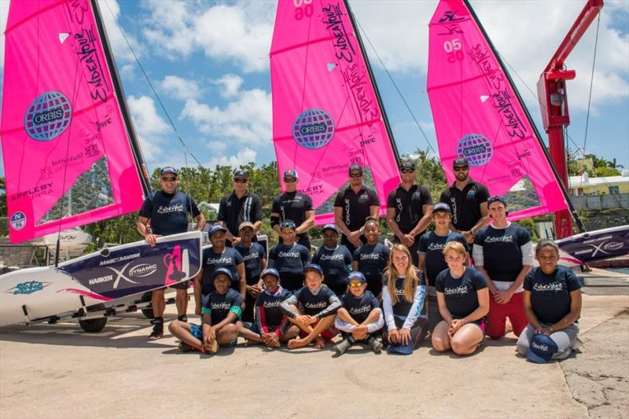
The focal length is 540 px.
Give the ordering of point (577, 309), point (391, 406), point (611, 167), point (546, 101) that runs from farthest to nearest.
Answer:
point (611, 167), point (546, 101), point (577, 309), point (391, 406)

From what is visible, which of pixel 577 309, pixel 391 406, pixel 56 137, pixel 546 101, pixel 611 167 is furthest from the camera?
pixel 611 167

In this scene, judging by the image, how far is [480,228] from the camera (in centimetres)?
631

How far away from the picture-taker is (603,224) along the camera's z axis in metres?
32.4

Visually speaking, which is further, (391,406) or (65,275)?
(65,275)

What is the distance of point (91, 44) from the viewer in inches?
337

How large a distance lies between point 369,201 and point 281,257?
1.41 metres

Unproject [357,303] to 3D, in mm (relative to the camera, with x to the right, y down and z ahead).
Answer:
(449, 988, 5621)

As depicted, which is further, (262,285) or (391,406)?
(262,285)

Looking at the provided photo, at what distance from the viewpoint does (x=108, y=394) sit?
175 inches

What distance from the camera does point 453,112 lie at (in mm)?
11070

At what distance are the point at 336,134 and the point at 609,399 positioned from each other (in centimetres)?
677

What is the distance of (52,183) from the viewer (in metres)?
8.41

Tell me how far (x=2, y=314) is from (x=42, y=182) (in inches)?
86.1

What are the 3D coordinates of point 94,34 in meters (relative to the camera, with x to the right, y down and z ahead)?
(-3.52, -2.80, 8.59)

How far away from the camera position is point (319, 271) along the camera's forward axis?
18.9 feet

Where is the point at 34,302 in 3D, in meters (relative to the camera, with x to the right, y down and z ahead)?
(-3.75, 1.24, 7.17)

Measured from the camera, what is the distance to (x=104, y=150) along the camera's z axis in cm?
833

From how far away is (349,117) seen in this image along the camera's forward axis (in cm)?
977

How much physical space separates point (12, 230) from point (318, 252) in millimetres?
5320

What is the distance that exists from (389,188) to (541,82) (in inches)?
317

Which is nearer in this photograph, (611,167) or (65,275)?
(65,275)

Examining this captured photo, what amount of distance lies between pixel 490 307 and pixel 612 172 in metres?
59.8
